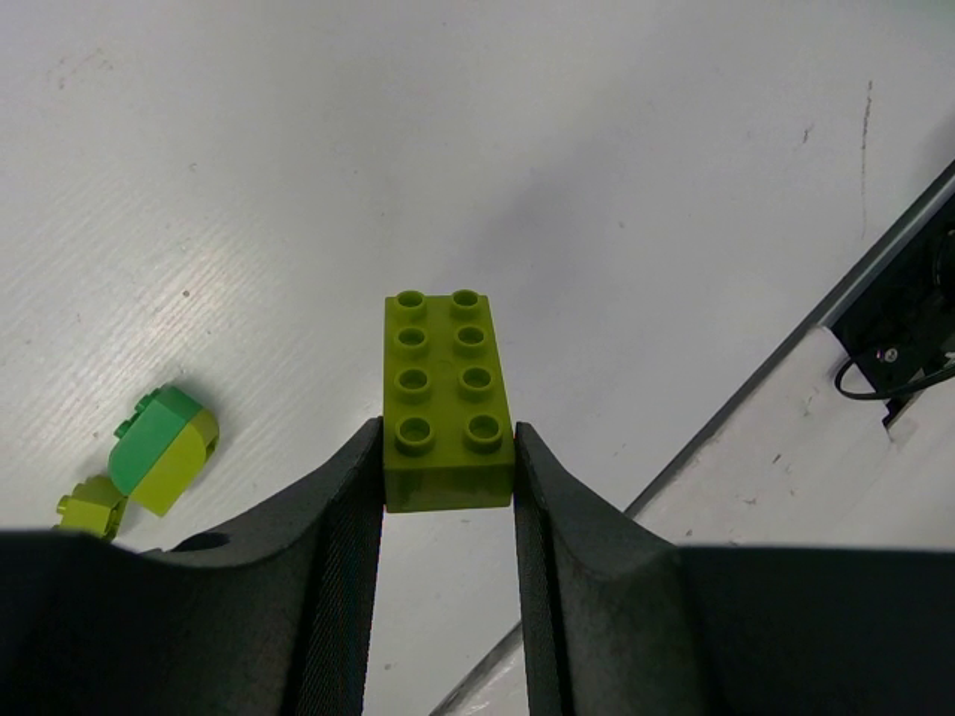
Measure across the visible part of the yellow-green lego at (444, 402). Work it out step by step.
Actual size ≈ 2.9 cm
Edges: (384, 402), (506, 402)
Apparent size = 506 - 384 = 122 px
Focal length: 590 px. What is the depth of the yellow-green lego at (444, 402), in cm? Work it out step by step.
Distance from the camera = focal length * actual size / apparent size = 590 * 2.9 / 122 = 14.0 cm
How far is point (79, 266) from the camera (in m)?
0.29
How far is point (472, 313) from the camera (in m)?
0.16
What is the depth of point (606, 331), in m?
0.36
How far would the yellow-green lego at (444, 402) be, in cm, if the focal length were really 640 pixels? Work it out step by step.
Distance from the camera = focal length * actual size / apparent size = 640 * 2.9 / 122 = 15.2 cm
